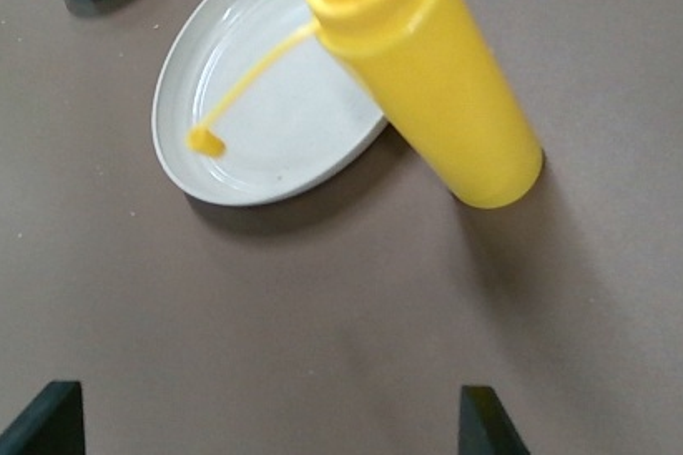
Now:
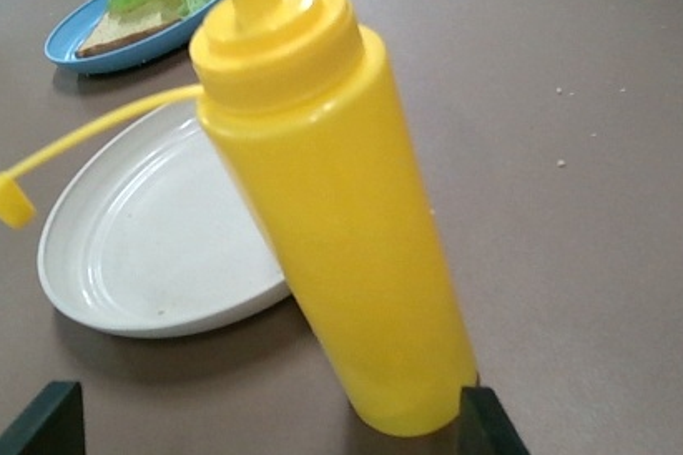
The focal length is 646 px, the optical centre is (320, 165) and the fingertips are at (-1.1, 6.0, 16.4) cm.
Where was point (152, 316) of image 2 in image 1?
[273, 182]
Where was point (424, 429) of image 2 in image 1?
[515, 196]
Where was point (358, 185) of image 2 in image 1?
[446, 59]
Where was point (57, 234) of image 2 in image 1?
[165, 143]
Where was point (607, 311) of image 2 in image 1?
[626, 72]
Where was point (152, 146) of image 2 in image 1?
[205, 43]
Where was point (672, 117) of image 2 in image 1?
out of view
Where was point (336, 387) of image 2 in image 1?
[441, 189]
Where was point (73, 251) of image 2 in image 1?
[184, 151]
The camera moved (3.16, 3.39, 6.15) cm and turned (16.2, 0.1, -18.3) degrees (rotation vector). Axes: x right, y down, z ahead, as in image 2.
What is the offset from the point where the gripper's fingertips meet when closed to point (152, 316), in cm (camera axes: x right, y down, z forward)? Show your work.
In image 1: (273, 182)
Lens distortion: small
With the camera's turn undone = (273, 182) rotated by (-16.2, -0.1, 18.3) degrees = (237, 351)
Parallax in x = 237 - 152 = 85 px
Pixels from centre = 237 - 320 = -83 px
Depth = (focal length × move right - pixels from centre × move ahead) / parallax = (646 × 3.16 - (-83) × 6.15) / 85 = (2041.36 - (-510.45)) / 85 = 2551.81 / 85 = 30.0 cm
Right of the camera = (x - centre x) × depth / focal length = (152 - 320) × 30.0 / 646 = -7.8 cm
Down from the camera = (y - centre y) × depth / focal length = (316 - 165) × 30.0 / 646 = 7.0 cm
Offset = (right, down, depth) - fingertips = (-7.8, 7.0, 30.0) - (-1.1, 6.0, 16.4) = (-6.7, 1.0, 13.6) cm
Between the fingers? no
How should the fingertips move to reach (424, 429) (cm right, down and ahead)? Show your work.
In image 1: (515, 196)
Lens distortion: small
With the camera's turn undone = (515, 196) rotated by (-16.2, -0.1, 18.3) degrees = (476, 449)
Parallax in x = 476 - 424 = 52 px
Pixels from centre = 476 - 320 = 156 px
Depth = (focal length × move right - pixels from centre × move ahead) / parallax = (646 × 3.16 - 156 × 6.15) / 52 = (2041.36 - 959.4) / 52 = 1081.96 / 52 = 20.8 cm
Right of the camera = (x - centre x) × depth / focal length = (424 - 320) × 20.8 / 646 = 3.3 cm
Down from the camera = (y - centre y) × depth / focal length = (429 - 165) × 20.8 / 646 = 8.5 cm
Offset = (right, down, depth) - fingertips = (3.3, 8.5, 20.8) - (-1.1, 6.0, 16.4) = (4.4, 2.5, 4.4) cm
Between the fingers? no
